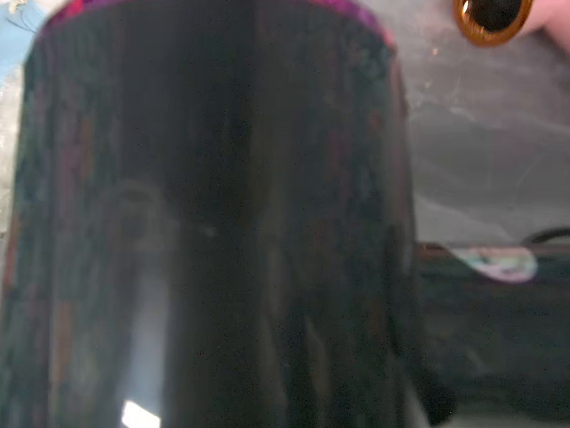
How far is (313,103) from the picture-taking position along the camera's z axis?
0.187ft

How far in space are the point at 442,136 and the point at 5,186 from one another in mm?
372

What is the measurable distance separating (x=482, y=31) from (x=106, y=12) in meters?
0.37

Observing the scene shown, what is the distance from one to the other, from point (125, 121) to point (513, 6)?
36.1 cm

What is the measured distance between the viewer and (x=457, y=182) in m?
0.30

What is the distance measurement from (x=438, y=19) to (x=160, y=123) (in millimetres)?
408

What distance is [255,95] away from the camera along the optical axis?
0.171 feet

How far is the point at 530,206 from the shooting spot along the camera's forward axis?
0.953 feet

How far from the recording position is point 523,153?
307 millimetres

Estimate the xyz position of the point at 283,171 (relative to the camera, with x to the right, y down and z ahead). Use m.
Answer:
(-0.001, -0.006, 0.054)

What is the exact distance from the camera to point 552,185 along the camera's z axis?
0.30m

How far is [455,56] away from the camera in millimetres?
352

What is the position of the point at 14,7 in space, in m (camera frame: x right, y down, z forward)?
(-0.251, -0.181, 0.255)

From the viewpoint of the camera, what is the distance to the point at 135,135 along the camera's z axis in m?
0.05

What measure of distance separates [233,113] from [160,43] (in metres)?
0.01

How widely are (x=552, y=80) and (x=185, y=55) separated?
382 millimetres

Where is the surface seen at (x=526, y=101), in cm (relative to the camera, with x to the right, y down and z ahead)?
(19.7, -9.1, 32.7)

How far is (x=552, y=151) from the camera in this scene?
1.010ft
